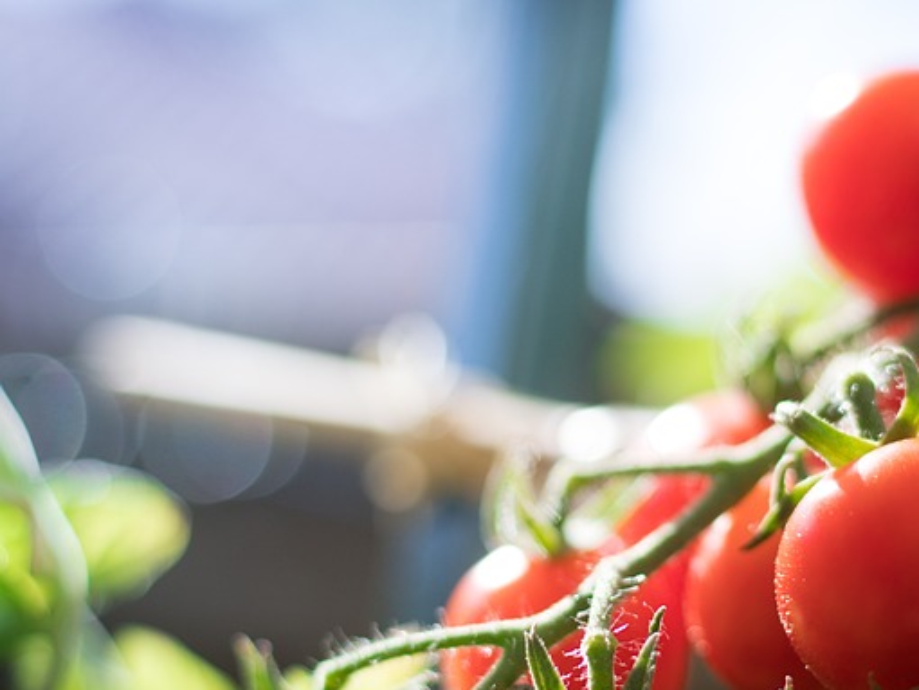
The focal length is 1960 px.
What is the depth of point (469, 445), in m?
0.378
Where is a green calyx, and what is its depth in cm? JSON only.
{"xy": [862, 408], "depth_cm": 20.2}
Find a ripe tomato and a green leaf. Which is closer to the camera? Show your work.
Ripe tomato: pixel (918, 568), depth ≈ 18.8 cm
Green leaf: pixel (121, 526), depth ≈ 30.4 cm
Compare the depths: 18.8 < 30.4
Answer: ripe tomato
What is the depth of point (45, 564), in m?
0.266
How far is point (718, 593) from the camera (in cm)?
21.8
